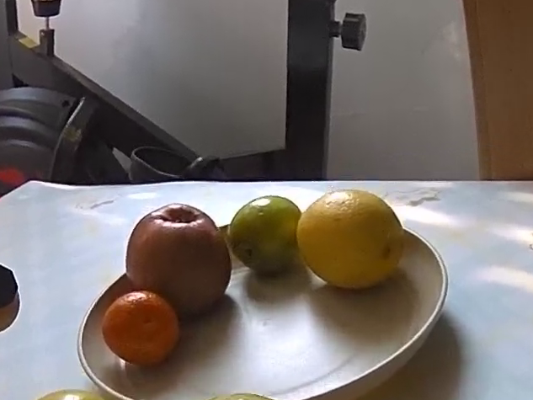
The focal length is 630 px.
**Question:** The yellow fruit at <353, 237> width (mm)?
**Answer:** 59 mm.

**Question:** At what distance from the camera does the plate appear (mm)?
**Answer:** 322 mm.

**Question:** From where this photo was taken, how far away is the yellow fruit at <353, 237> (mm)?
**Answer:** 331 mm.

